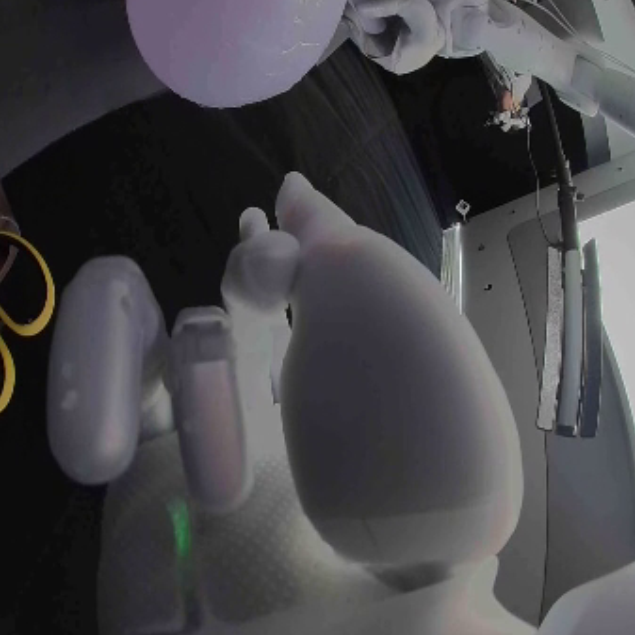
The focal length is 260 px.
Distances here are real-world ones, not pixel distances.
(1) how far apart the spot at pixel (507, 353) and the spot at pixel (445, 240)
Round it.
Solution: My estimate is 57 in.
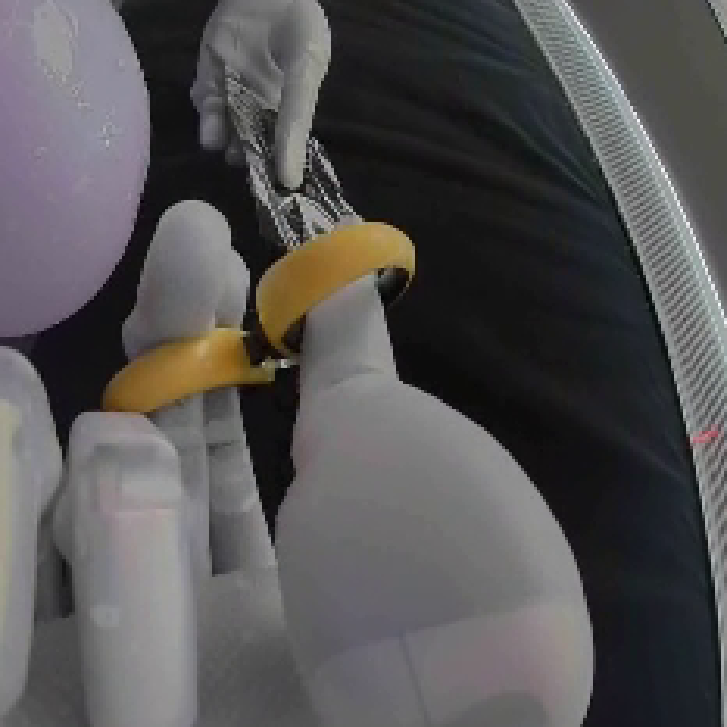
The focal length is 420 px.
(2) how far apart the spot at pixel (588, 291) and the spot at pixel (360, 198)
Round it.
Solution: My estimate is 29 in.
